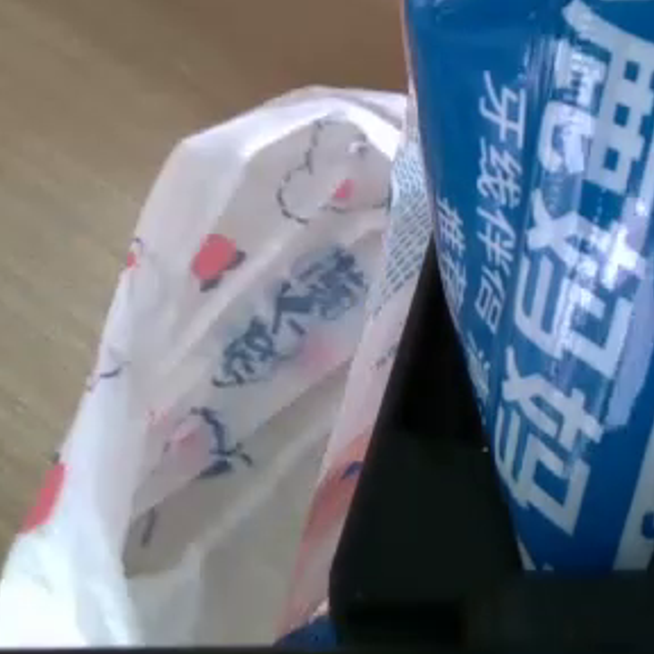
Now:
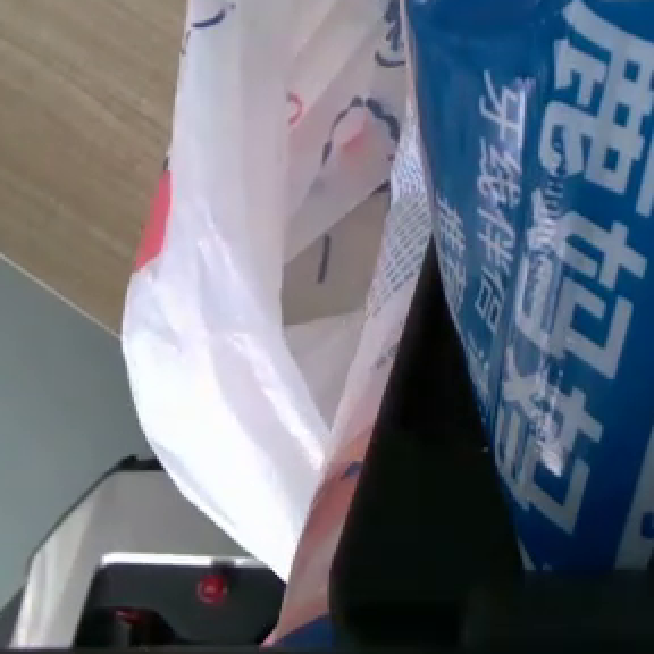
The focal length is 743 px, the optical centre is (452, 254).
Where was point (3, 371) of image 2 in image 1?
out of view
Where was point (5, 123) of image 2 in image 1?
out of view
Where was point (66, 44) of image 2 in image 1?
out of view
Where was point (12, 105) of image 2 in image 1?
out of view
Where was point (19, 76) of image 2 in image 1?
out of view
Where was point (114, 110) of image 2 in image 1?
out of view
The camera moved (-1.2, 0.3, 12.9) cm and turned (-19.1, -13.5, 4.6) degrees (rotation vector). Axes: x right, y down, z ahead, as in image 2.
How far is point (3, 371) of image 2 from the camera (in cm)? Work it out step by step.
Same point in image 1: out of view, so can't triangulate
Estimated depth ≈ 96.6 cm
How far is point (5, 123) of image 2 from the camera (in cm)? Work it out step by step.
Same point in image 1: out of view, so can't triangulate
Estimated depth ≈ 27.9 cm
